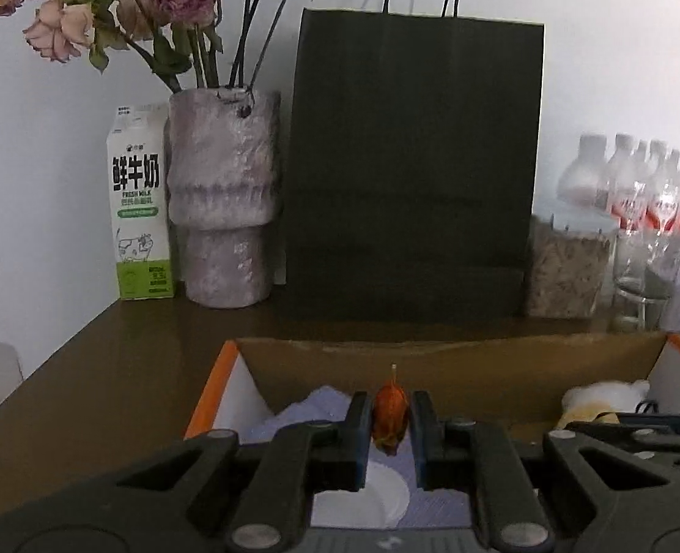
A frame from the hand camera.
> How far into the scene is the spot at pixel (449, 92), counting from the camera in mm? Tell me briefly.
The camera is 420 millimeters from the spot at pixel (449, 92).
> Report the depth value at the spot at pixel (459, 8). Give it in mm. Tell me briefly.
About 483 millimeters from the camera.
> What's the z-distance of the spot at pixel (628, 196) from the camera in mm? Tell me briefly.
It's roughly 491 millimeters from the lens.
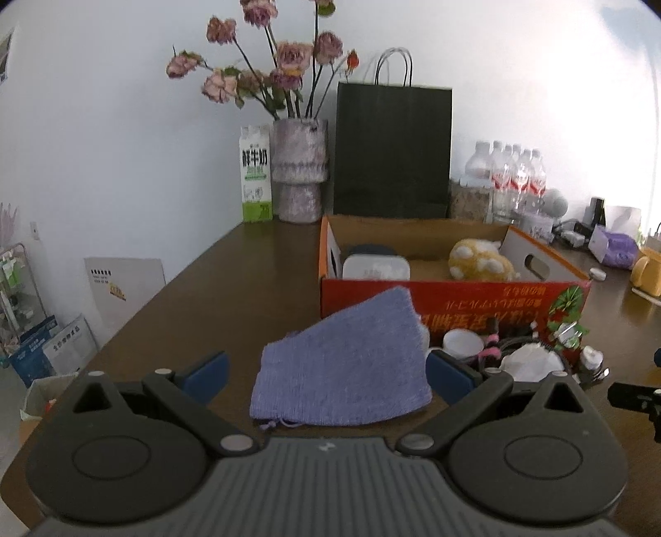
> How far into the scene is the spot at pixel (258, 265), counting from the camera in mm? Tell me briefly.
The camera is 483 millimeters from the spot at pixel (258, 265).
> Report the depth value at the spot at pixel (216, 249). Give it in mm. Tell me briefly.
About 551 millimeters from the camera.
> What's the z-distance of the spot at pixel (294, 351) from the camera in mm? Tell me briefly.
It's roughly 265 millimeters from the lens.
